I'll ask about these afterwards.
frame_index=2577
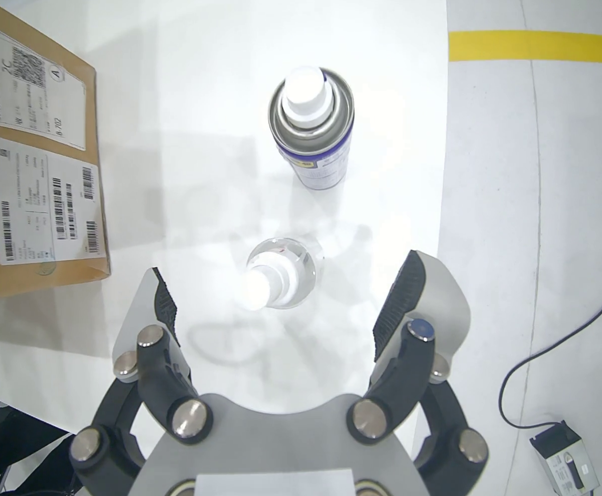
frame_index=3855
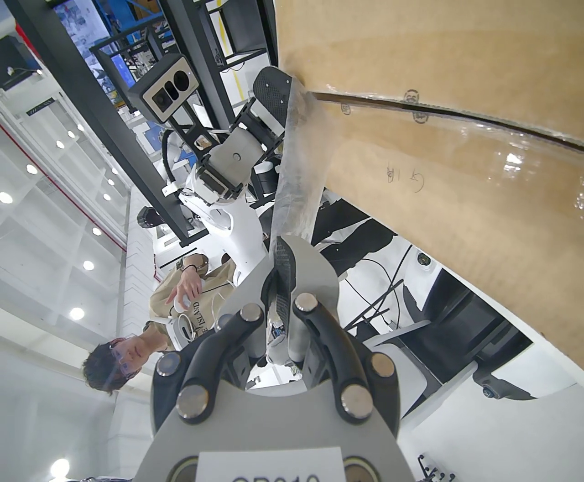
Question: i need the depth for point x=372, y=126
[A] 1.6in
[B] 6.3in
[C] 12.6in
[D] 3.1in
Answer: B

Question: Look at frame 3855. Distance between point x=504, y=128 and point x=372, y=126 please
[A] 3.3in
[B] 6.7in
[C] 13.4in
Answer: A

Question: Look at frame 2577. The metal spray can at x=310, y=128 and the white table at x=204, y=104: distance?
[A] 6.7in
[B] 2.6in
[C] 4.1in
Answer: A

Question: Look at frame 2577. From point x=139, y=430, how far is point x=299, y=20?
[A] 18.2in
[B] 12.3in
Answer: A

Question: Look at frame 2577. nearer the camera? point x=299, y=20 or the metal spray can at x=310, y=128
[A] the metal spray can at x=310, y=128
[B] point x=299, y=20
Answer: A

